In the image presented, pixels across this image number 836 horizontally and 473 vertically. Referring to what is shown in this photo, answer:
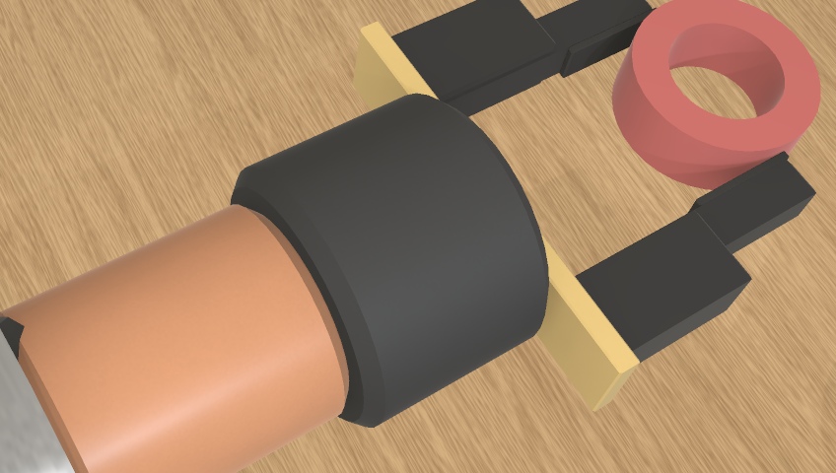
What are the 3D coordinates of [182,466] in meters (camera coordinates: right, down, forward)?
(-0.048, 0.047, 0.238)

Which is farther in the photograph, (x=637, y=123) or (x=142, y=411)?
(x=637, y=123)

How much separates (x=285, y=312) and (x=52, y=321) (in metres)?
0.046

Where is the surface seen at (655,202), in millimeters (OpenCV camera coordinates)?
(300, -43, 1489)

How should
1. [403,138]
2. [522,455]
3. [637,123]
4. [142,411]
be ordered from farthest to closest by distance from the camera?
[522,455] → [637,123] → [403,138] → [142,411]

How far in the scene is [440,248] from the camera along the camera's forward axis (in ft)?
0.821

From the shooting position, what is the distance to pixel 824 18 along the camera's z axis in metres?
1.629

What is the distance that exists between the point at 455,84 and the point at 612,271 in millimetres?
63

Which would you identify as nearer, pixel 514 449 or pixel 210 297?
pixel 210 297

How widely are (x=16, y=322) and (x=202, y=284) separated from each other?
0.121ft

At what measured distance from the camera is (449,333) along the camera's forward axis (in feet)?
0.836

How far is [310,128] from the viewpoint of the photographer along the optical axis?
153.6 centimetres

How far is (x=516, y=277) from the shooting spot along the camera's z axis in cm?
26.0

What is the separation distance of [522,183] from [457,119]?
124.2cm

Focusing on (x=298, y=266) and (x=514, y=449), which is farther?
(x=514, y=449)

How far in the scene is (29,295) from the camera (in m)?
1.420

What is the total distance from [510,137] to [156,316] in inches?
51.81

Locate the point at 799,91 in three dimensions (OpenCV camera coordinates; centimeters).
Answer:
(10.1, -3.9, 31.3)

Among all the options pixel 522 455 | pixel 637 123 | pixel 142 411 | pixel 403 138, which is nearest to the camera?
pixel 142 411

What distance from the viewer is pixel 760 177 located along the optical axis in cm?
30.2

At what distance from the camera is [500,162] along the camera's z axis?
260mm

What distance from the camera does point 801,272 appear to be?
4.742 ft

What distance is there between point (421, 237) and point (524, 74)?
82 millimetres
